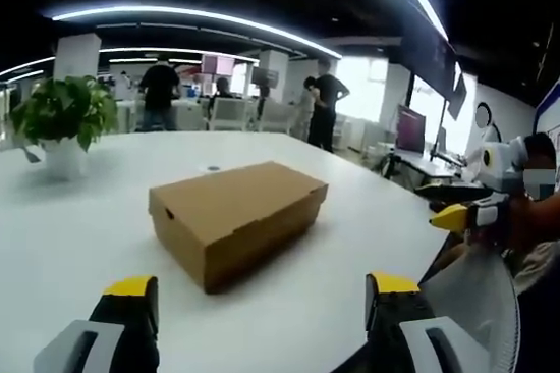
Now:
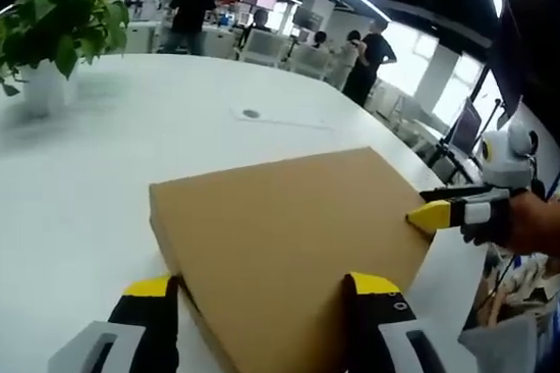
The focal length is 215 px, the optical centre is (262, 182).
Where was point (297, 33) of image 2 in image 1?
[258, 92]
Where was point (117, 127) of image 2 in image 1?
[122, 185]
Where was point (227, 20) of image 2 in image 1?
[194, 91]
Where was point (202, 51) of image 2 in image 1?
[175, 126]
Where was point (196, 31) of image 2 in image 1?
[166, 106]
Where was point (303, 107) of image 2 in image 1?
[256, 157]
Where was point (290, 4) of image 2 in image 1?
[249, 64]
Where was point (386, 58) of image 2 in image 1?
[340, 94]
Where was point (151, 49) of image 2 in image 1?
[129, 128]
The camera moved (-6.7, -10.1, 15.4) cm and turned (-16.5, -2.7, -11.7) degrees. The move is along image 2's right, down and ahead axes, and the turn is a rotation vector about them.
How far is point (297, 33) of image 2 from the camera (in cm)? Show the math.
In image 1: (258, 92)
Lens distortion: too large to triangulate
Estimated depth: about 305.8 cm
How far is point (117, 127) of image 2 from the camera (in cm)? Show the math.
In image 1: (122, 185)
Lens distortion: too large to triangulate
Estimated depth: about 30.2 cm
